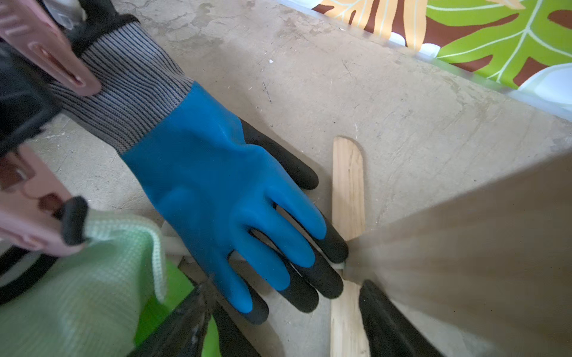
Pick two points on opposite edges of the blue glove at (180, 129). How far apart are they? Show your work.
Actual span ~ 20.7 cm
Edges: (101, 35), (315, 289)
Apparent span = sqrt((315 - 101)**2 + (289 - 35)**2) = 332 px
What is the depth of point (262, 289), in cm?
17.6
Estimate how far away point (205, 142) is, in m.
0.147
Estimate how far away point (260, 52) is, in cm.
26.3
